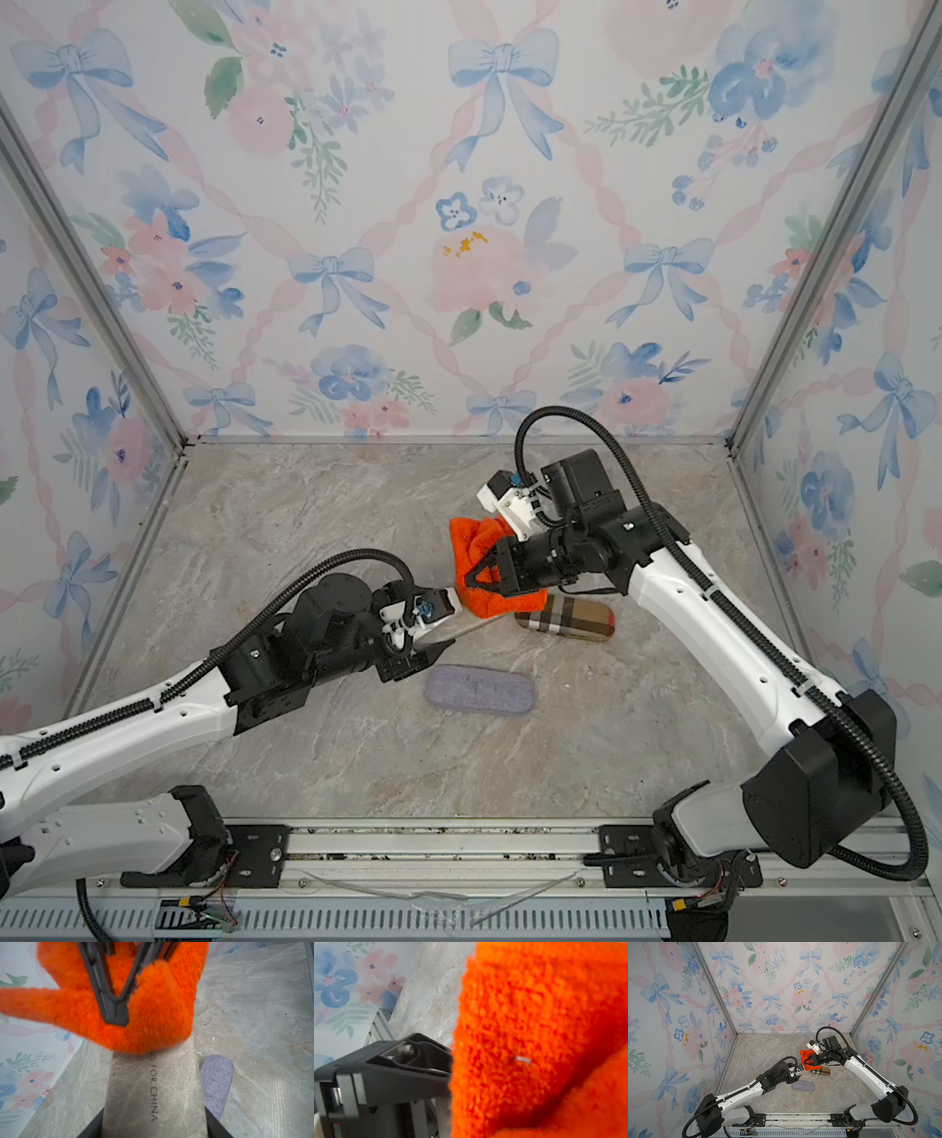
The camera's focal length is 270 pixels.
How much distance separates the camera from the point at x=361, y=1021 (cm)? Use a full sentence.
From where the picture was taken, the point at x=361, y=1021 is about 75.8 cm away.
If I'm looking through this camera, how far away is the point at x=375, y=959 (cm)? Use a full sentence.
In this image, the depth of the point at x=375, y=959 is roughly 69.0 cm.
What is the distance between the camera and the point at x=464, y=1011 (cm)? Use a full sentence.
Looking through the camera, the point at x=464, y=1011 is about 8.1 cm away.
